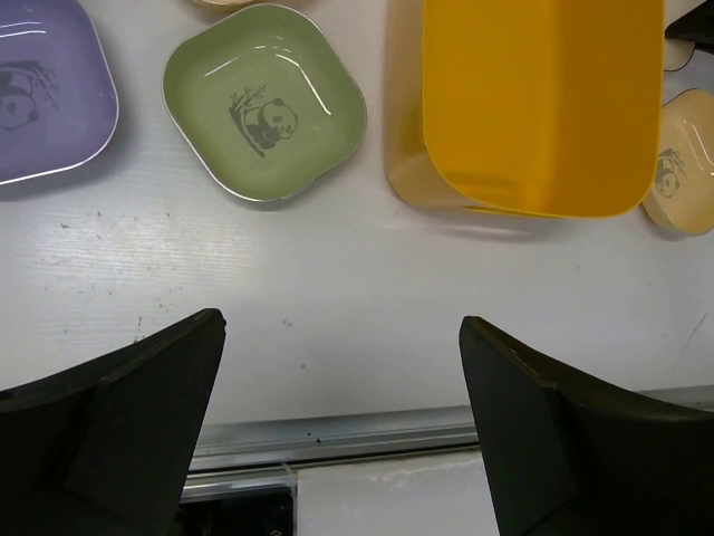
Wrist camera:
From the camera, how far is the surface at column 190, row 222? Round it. ~0.36 m
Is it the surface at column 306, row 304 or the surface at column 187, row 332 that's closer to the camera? the surface at column 187, row 332
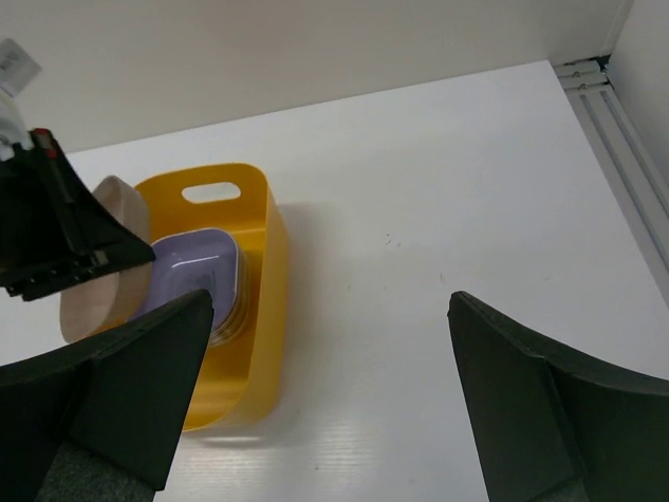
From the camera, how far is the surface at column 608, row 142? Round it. ~0.58 m
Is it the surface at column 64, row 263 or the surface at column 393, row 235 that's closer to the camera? the surface at column 64, row 263
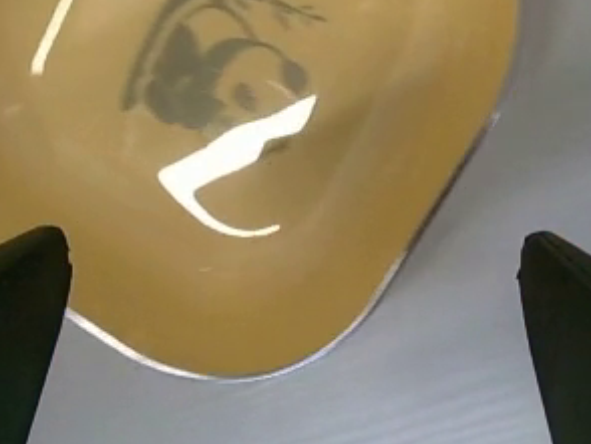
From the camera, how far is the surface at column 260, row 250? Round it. ~0.22 m
